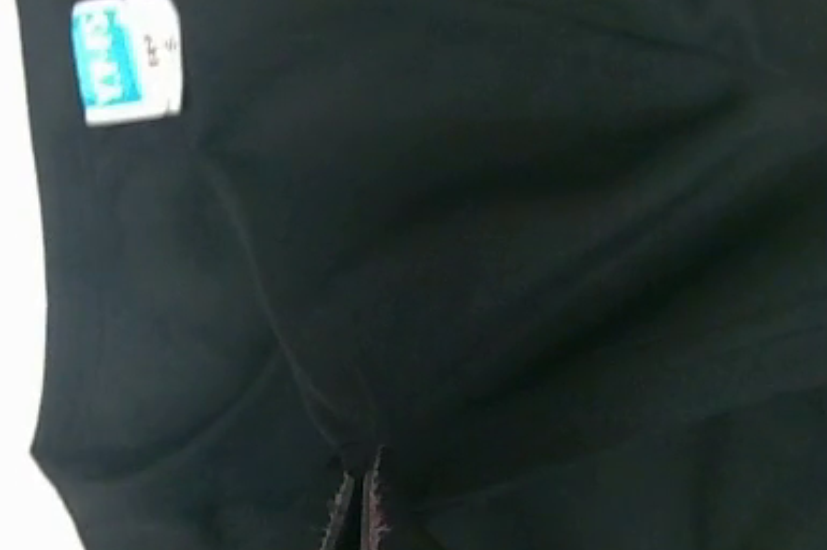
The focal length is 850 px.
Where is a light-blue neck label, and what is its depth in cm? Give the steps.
Position in the image: (125, 54)
Edge pixels: (76, 64), (181, 50)
Apparent size = √((181 - 76)² + (64 - 50)²) = 106 px
True size ≈ 2.4 cm
Distance = focal length · true size / apparent size = 850 · 2.4 / 106 = 19.2 cm
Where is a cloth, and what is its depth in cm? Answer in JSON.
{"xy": [568, 166], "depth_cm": 19.9}
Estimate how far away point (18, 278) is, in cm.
19.6
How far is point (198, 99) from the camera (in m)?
0.191
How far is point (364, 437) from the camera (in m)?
0.210
